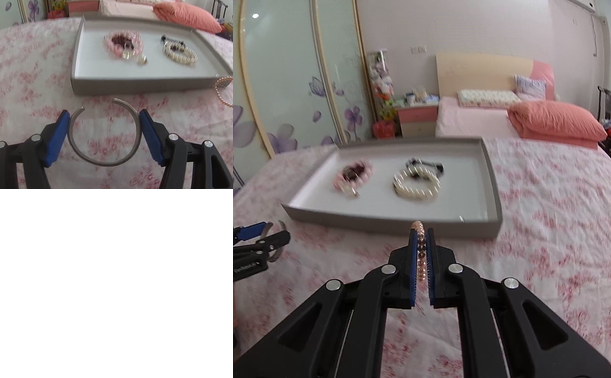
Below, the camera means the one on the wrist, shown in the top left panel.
Report the depth value at the spot at pixel (6, 104). No need to be exact.
0.14 m
Any idea how far the spot at pixel (120, 163) is from the spot at pixel (5, 44)? No need to be exact.
0.37 m
Of the spot at pixel (43, 146) and the spot at pixel (5, 44), which sits deeper in the scene?
the spot at pixel (5, 44)
Compute the depth of the spot at pixel (71, 89) in camera coordinates. No need to be exact.
0.18 m
i need the depth for the spot at pixel (120, 163)
No need to be exact.
0.10 m
What's the distance from my viewpoint to the spot at pixel (98, 22)? No need to be exact.
0.28 m
